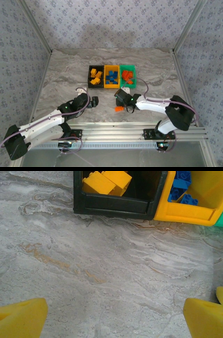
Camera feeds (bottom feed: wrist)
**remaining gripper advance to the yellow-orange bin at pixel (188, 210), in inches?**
Around 6.3 in

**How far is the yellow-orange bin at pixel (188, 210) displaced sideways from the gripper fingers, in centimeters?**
Right: 11.8 cm

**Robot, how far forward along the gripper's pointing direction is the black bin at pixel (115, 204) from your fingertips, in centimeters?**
Around 13.5 cm

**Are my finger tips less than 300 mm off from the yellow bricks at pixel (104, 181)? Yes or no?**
Yes

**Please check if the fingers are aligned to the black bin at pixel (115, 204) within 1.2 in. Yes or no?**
No

